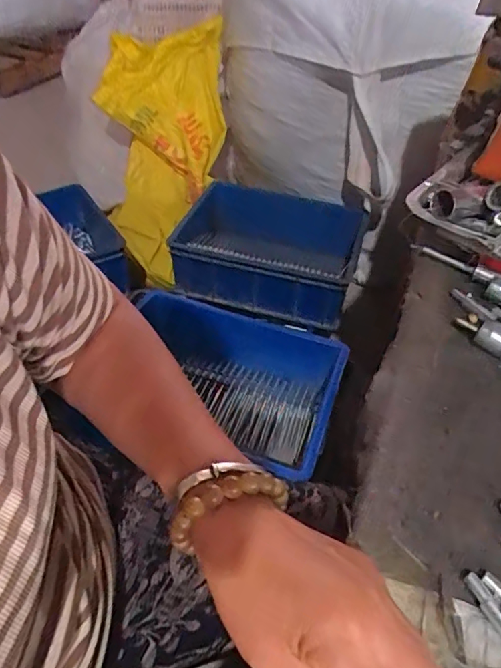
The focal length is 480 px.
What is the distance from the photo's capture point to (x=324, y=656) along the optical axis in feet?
0.69

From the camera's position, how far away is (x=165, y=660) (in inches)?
16.99

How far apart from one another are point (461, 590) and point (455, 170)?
0.45 m

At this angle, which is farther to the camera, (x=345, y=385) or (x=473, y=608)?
(x=345, y=385)

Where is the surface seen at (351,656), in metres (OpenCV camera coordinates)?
(0.043, 0.138, 0.207)

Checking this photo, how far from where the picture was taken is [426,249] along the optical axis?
52.4cm

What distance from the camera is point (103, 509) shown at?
0.44 meters

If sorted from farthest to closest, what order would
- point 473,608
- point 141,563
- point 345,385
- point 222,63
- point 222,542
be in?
1. point 222,63
2. point 345,385
3. point 141,563
4. point 473,608
5. point 222,542

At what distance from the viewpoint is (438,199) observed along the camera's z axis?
1.599 ft

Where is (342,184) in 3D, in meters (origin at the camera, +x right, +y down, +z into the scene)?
(0.226, -0.370, 1.188)

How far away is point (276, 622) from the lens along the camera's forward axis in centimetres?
22.5

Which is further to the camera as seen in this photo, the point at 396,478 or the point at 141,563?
the point at 141,563

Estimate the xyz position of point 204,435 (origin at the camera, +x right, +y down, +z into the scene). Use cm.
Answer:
(-3.0, 6.6, 31.6)

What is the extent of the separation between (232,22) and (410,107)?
570mm

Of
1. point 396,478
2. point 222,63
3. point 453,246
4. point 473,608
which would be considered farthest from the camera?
point 222,63

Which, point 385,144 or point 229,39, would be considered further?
point 229,39

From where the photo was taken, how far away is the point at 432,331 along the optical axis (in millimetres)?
440

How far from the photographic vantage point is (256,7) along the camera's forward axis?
1123 mm

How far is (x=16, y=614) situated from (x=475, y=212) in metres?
0.51

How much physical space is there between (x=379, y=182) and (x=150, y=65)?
2.360 feet

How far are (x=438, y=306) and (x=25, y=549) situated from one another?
1.287 feet

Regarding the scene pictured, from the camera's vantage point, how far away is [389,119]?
102.4cm

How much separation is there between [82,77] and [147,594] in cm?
180.2
